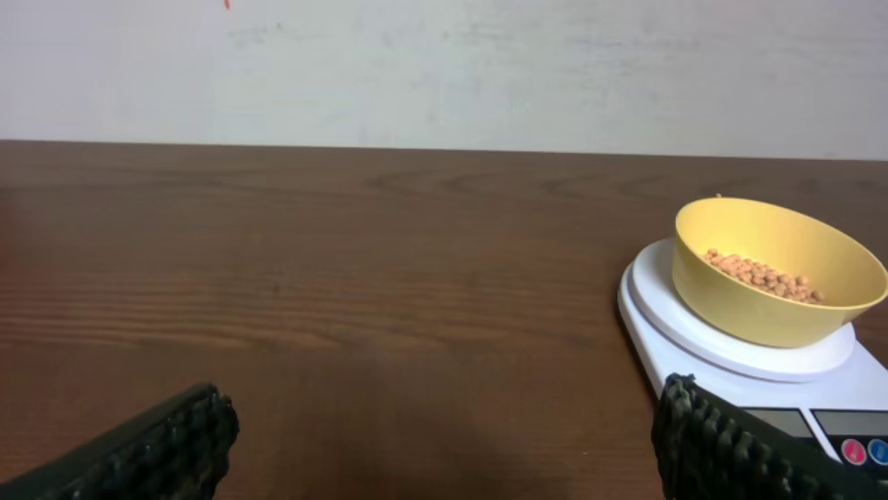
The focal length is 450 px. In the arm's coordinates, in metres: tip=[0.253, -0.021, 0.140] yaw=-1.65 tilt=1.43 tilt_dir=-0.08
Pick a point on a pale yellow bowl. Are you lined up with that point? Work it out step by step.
Pale yellow bowl: pixel (747, 228)
Going straight down, the gripper lands: below the image
Offset right in the image ≈ 0.231 m
Offset up in the image ≈ 0.230 m
Image right, in the arm's axes = (cos(yaw), sin(yaw)) = (cos(-1.65), sin(-1.65)) = (-0.079, -0.997)
Image up, in the arm's axes = (-sin(yaw), cos(yaw)) = (0.997, -0.079)
Move = offset right · image right + offset up · image up = 0.231 · (-0.079, -0.997) + 0.230 · (0.997, -0.079) = (0.211, -0.248) m
New position = tip + move = (0.253, -0.021) + (0.211, -0.248) = (0.464, -0.269) m
Distance to move = √(0.211² + (-0.248)²) = 0.326 m
Lined up (within 0.02 m)? 0.326 ≥ 0.02, so no
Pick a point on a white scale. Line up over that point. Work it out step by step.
White scale: pixel (812, 388)
Going straight down, the gripper lands: below the image
Offset right in the image ≈ 0.229 m
Offset up in the image ≈ 0.119 m
Image right, in the arm's axes = (cos(yaw), sin(yaw)) = (cos(-1.65), sin(-1.65)) = (-0.079, -0.997)
Image up, in the arm's axes = (-sin(yaw), cos(yaw)) = (0.997, -0.079)
Move = offset right · image right + offset up · image up = 0.229 · (-0.079, -0.997) + 0.119 · (0.997, -0.079) = (0.101, -0.238) m
New position = tip + move = (0.253, -0.021) + (0.101, -0.238) = (0.354, -0.259) m
Distance to move = √(0.101² + (-0.238)²) = 0.259 m
Lined up to begin with (within 0.02 m)? 0.259 ≥ 0.02, so no
